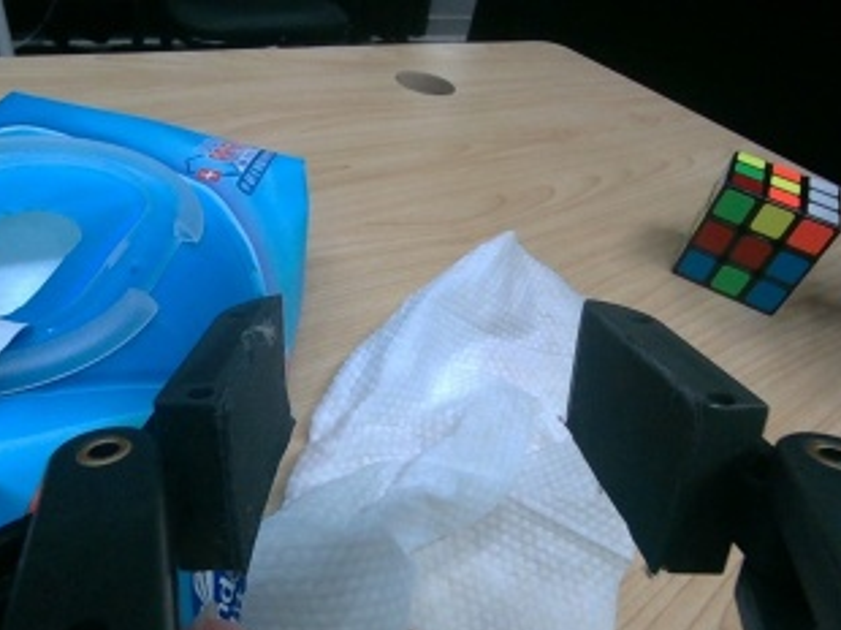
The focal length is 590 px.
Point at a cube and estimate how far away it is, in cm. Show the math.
Pixel: (766, 232)
Edge pixels: (732, 296), (797, 171)
Span in the image = √((797 - 732)² + (296 - 171)²) = 141 px
True span ≈ 7.4 cm
Distance from the camera = focal length × true span / span in the image = 590 × 7.4 / 141 = 31.0 cm
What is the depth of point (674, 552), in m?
0.075
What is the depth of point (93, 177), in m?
0.166
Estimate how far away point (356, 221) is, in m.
0.308
